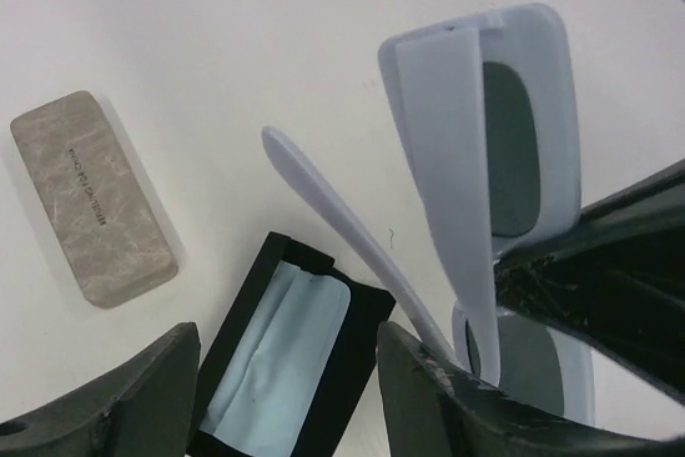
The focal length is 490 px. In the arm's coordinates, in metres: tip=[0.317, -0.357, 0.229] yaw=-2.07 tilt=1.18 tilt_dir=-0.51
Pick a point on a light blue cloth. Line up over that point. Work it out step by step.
Light blue cloth: pixel (278, 360)
Where the gripper would land: (280, 383)
Offset right in the image ≈ -0.002 m
Offset up in the image ≈ 0.016 m
Image right, in the arm's axes = (cos(yaw), sin(yaw)) = (cos(-2.07), sin(-2.07)) = (-0.479, -0.878)
Image up, in the arm's axes = (-sin(yaw), cos(yaw)) = (0.878, -0.479)
Move = offset right × image right + offset up × image up = -0.002 × (-0.479, -0.878) + 0.016 × (0.878, -0.479) = (0.015, -0.006) m
New position = tip + move = (0.317, -0.357) + (0.015, -0.006) = (0.332, -0.363) m
Length of the move = √(0.015² + (-0.006)²) = 0.016 m
Lined up already (within 0.02 m)? 0.016 < 0.02, so yes
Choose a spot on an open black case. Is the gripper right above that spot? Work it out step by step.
Open black case: pixel (353, 347)
Where the gripper would land: (280, 383)
Offset right in the image ≈ 0.051 m
Offset up in the image ≈ 0.024 m
Image right, in the arm's axes = (cos(yaw), sin(yaw)) = (cos(-2.07), sin(-2.07)) = (-0.479, -0.878)
Image up, in the arm's axes = (-sin(yaw), cos(yaw)) = (0.878, -0.479)
Move = offset right × image right + offset up × image up = 0.051 × (-0.479, -0.878) + 0.024 × (0.878, -0.479) = (-0.003, -0.056) m
New position = tip + move = (0.317, -0.357) + (-0.003, -0.056) = (0.314, -0.413) m
Length of the move = √((-0.003)² + (-0.056)²) = 0.056 m
Lined up (within 0.02 m)? 0.056 ≥ 0.02, so no
